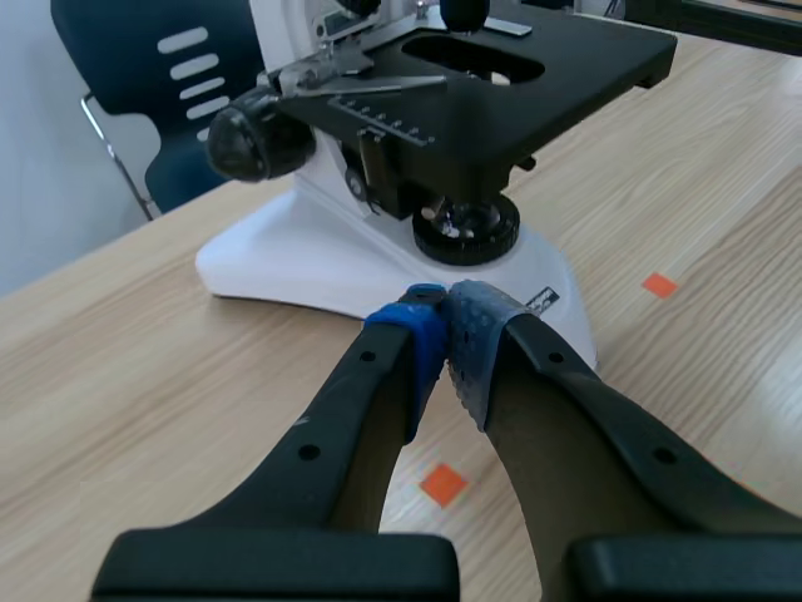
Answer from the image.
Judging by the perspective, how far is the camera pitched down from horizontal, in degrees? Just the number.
47
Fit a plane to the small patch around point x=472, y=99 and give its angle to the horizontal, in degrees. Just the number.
0
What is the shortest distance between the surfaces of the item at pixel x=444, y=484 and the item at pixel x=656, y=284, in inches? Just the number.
7.7
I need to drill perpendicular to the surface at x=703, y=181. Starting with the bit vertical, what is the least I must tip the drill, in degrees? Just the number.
0
